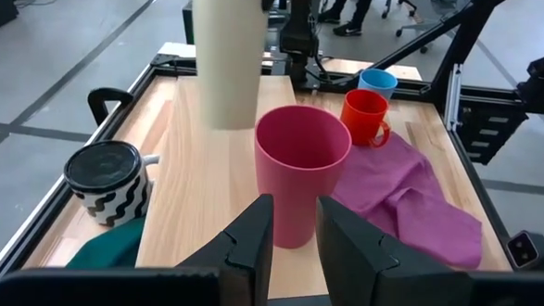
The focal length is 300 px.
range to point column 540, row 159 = 6 ft
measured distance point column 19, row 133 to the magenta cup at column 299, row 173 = 7 ft
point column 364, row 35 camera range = 10 ft
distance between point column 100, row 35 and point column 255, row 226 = 11 ft
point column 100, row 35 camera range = 9 ft
